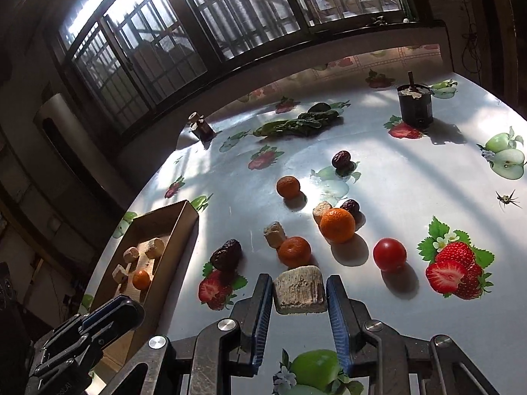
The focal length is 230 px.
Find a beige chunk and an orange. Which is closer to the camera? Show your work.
Beige chunk: pixel (299, 287), depth ≈ 11.1 cm
Orange: pixel (337, 226), depth ≈ 22.7 cm
Compare the depths: 11.1 < 22.7
Closer to the camera: beige chunk
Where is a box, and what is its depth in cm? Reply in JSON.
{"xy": [175, 233], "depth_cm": 32.2}
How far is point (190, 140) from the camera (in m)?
0.714
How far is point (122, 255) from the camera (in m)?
0.391
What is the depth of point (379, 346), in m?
0.067
